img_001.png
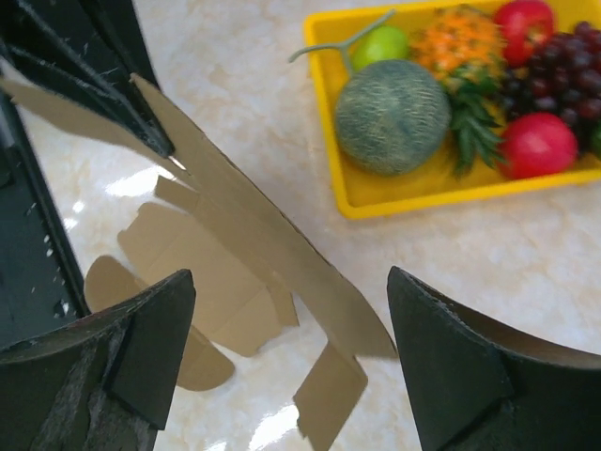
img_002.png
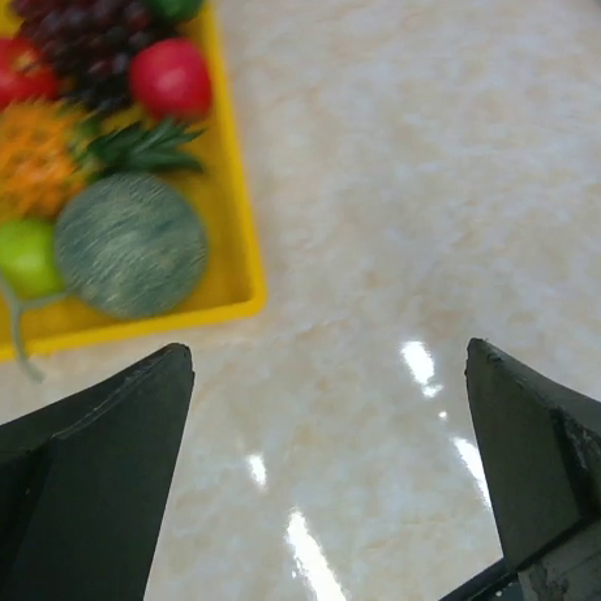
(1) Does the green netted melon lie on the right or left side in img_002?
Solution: Left
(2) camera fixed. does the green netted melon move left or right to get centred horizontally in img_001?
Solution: Left
